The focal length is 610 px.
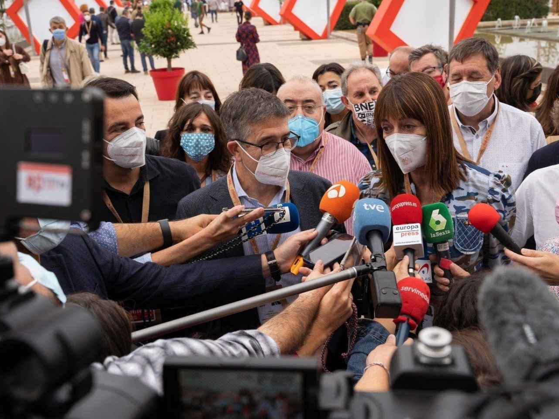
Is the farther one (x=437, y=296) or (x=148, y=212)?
(x=148, y=212)

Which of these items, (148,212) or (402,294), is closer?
(402,294)

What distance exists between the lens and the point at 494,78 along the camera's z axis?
4485 mm

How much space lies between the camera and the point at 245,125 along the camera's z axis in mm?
3286

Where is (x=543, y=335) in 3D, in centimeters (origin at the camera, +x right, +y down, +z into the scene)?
(38, 18, 86)

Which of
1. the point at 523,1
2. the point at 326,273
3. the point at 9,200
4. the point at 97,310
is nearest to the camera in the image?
the point at 9,200

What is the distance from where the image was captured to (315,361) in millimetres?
1141

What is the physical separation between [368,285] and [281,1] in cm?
3444

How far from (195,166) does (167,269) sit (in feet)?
6.81

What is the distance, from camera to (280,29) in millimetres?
37000

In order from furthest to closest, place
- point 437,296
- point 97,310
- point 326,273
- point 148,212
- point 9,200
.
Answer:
point 148,212 > point 437,296 > point 326,273 > point 97,310 > point 9,200

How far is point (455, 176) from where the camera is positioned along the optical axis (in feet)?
10.2

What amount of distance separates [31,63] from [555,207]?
22.8 m

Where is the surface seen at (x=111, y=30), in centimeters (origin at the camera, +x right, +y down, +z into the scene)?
(-828, -883, 3028)

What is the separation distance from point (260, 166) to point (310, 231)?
0.61 meters

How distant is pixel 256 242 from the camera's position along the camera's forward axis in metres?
3.15

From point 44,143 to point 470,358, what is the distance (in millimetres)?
1197

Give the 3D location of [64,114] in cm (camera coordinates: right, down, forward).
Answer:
(-32, -14, 92)

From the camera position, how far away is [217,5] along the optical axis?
164ft

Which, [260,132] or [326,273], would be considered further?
[260,132]

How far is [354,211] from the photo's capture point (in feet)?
8.04

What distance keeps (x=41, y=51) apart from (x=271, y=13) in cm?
1969

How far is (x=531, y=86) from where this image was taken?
5.63 meters
